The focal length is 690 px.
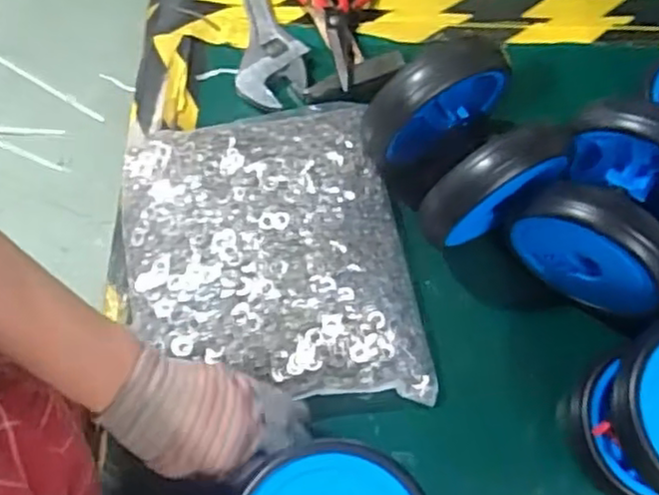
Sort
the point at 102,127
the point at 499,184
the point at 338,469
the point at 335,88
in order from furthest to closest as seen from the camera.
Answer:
the point at 102,127 → the point at 335,88 → the point at 499,184 → the point at 338,469

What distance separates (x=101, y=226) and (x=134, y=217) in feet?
2.669

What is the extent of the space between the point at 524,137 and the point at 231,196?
232 mm

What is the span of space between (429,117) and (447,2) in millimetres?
190

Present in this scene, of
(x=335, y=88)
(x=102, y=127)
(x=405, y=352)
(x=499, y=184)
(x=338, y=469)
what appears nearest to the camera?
(x=338, y=469)

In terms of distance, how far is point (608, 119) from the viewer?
1.718ft

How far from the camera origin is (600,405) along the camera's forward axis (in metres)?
0.529

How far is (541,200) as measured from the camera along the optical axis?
1.666 ft

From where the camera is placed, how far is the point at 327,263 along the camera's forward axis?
0.540 meters

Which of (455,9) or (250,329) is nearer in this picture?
(250,329)

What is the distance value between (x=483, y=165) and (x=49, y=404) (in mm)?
333

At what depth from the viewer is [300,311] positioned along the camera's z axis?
52.5 centimetres

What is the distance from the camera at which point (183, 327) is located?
523mm

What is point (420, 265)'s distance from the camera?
594mm

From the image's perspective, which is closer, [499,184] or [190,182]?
[499,184]

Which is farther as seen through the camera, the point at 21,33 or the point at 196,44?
the point at 21,33

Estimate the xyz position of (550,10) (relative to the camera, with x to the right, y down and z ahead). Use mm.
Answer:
(221, -237, 693)

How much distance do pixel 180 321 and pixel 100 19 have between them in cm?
119.3

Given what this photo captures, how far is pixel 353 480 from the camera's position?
432mm

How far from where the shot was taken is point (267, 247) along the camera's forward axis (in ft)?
1.778

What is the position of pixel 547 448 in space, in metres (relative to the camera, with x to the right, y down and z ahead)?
(0.181, 0.167, 0.574)

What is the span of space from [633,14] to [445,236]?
0.336 meters

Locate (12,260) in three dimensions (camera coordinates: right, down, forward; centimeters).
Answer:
(-18.8, 0.8, 41.1)
